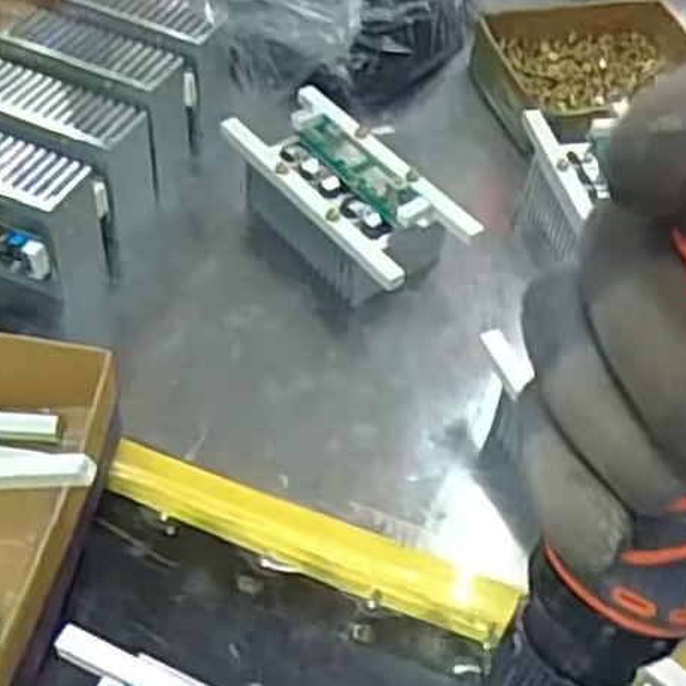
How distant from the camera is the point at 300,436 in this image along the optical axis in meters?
0.595

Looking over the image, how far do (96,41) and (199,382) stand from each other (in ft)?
0.825

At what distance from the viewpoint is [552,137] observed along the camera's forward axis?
2.308ft

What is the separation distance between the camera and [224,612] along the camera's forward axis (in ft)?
1.673

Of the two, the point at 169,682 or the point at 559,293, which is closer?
the point at 559,293

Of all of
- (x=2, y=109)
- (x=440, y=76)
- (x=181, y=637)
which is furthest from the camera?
(x=440, y=76)

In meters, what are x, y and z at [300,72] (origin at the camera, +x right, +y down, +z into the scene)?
(-0.032, -0.207, 0.757)

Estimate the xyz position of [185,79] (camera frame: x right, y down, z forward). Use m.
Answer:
(-0.110, -0.185, 0.701)

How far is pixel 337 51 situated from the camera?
761 mm

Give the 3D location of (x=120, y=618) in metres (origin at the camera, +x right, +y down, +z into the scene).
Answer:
(-0.110, 0.136, 0.504)

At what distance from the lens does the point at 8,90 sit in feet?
2.081

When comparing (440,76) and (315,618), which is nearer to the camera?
(315,618)

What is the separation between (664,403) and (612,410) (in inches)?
0.59

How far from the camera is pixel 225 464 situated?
575 millimetres

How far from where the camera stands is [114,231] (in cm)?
67.1

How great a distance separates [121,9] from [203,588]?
16.13 inches

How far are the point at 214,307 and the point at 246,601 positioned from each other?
0.208m

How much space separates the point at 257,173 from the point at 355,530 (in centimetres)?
25.7

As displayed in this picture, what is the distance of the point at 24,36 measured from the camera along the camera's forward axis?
668 mm

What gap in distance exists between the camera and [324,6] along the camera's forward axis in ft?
2.526

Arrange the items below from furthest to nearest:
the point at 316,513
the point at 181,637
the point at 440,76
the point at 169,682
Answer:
the point at 440,76
the point at 316,513
the point at 181,637
the point at 169,682

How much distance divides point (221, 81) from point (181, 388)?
0.806 feet

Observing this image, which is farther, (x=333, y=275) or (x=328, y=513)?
(x=333, y=275)
